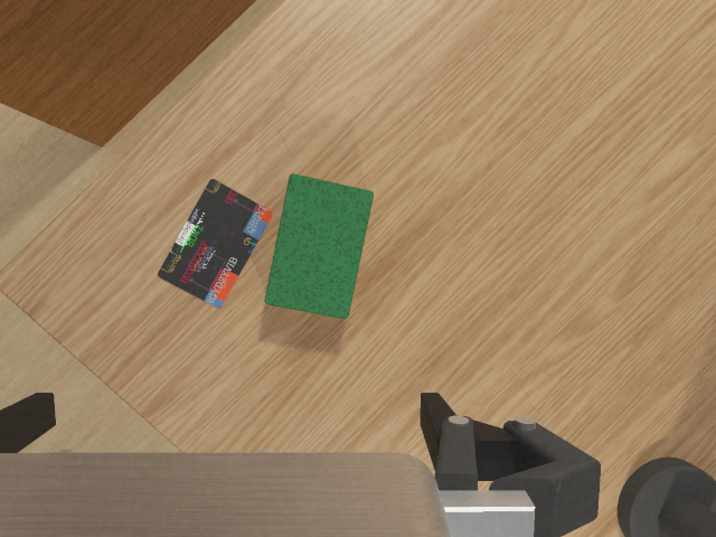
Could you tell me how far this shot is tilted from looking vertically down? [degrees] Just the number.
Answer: 8
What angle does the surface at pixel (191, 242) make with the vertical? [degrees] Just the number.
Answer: 90
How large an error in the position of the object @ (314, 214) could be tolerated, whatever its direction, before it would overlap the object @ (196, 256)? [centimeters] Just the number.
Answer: 0.8
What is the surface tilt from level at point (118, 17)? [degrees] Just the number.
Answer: 90
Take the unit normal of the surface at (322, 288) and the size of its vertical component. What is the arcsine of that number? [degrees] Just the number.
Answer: 90
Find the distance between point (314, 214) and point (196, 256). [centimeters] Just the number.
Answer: 10.0
